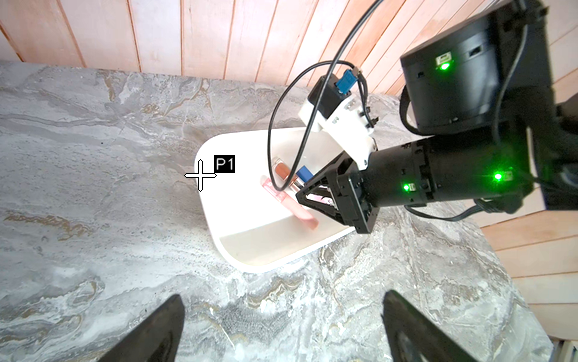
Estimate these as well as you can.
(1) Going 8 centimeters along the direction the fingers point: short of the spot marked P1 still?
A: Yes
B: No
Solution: A
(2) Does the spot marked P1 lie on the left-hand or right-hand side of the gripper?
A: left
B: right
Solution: A
